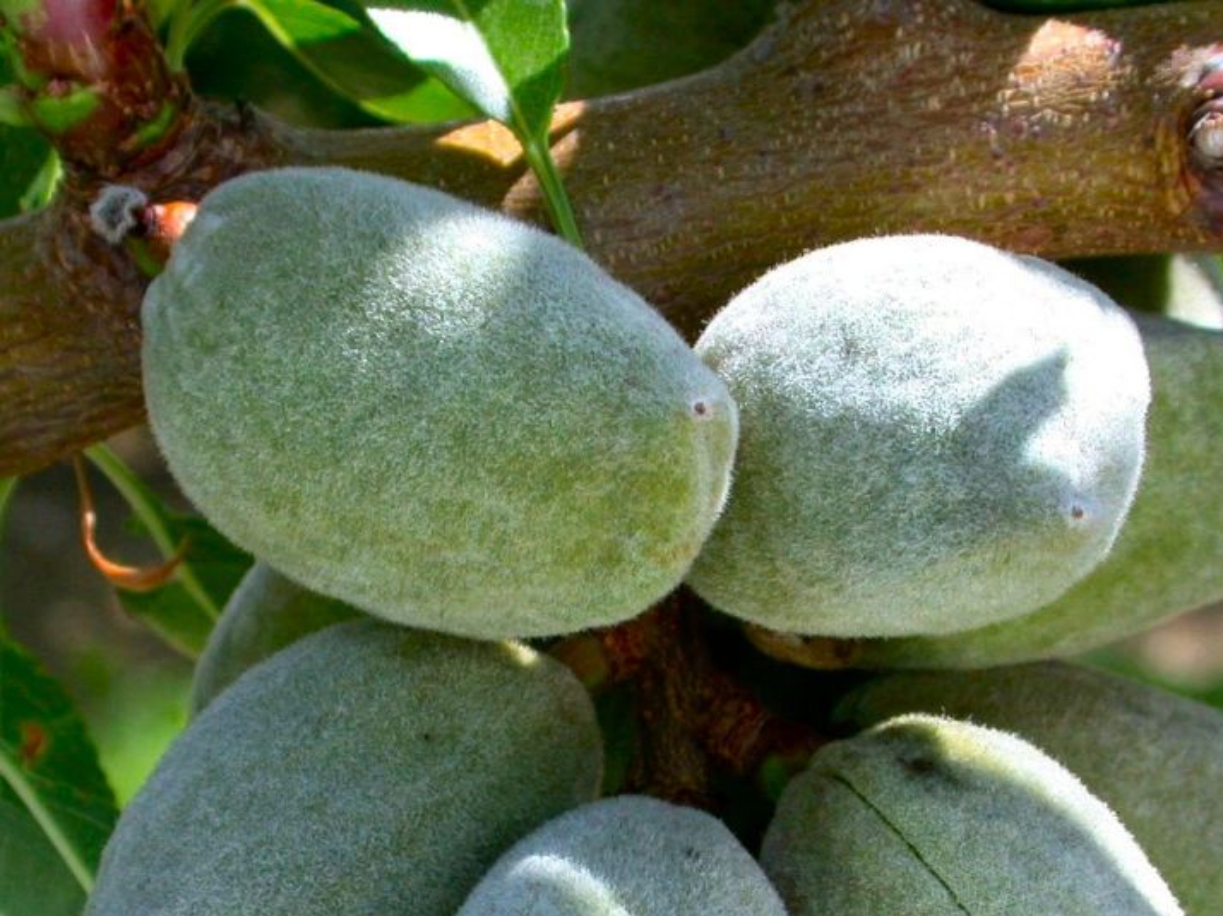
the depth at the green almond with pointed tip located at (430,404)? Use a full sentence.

Along the camera's viewing axis, the green almond with pointed tip located at (430,404) is 18.0 cm out.

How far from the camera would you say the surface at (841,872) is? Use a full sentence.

Seen from the camera, the surface at (841,872) lies at a depth of 19.9 cm.

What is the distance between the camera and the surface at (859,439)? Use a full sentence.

The scene depth at the surface at (859,439) is 18.7 cm.

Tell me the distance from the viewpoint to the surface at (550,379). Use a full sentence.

Relative to the camera, the surface at (550,379) sits at a depth of 18.1 cm.

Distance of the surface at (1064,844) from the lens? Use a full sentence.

From the viewpoint of this photo, the surface at (1064,844) is 19.6 cm away.

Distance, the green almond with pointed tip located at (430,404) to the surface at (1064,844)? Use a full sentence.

The green almond with pointed tip located at (430,404) and the surface at (1064,844) sit about 4.8 cm from each other.

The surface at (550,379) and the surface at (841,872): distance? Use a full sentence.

The distance separating the surface at (550,379) and the surface at (841,872) is roughly 3.8 cm.

